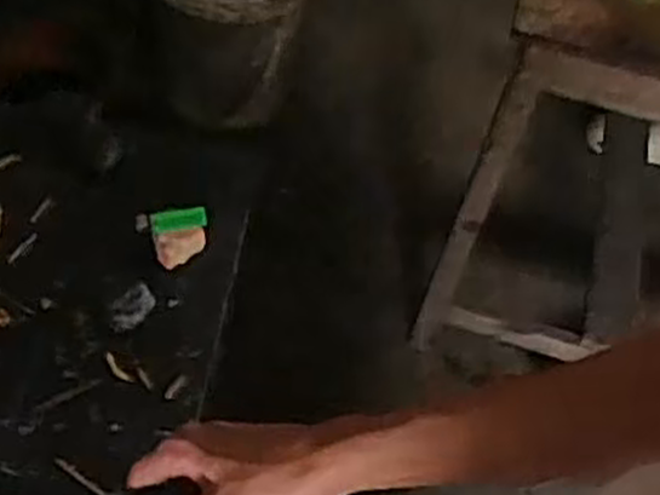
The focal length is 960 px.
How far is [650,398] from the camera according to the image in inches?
19.68

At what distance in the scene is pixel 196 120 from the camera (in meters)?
1.771

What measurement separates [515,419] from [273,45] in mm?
1285

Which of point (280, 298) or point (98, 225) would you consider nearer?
point (98, 225)

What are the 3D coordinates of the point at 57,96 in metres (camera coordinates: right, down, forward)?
(-0.498, -0.276, 1.711)

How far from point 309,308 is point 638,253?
2.088 ft

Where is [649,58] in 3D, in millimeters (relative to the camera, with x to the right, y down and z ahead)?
(347, -207, 1060)

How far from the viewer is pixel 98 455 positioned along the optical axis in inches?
40.04

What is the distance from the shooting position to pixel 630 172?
188.2 centimetres

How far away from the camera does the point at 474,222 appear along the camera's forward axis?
4.533ft

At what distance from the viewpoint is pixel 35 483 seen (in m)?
0.991

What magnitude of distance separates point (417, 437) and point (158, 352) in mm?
619

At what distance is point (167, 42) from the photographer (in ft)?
5.520

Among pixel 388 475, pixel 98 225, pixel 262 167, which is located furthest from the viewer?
pixel 262 167

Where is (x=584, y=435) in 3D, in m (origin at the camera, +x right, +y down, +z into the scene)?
(0.127, 0.093, 0.508)

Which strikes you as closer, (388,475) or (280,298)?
(388,475)

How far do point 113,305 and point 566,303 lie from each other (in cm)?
98.9

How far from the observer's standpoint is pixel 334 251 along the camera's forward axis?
1738mm

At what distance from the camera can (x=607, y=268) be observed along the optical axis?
1.840 m

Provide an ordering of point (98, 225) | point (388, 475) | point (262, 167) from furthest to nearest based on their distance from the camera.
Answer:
point (262, 167) → point (98, 225) → point (388, 475)

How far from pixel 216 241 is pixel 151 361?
6.64 inches

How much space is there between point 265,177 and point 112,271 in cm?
60.4
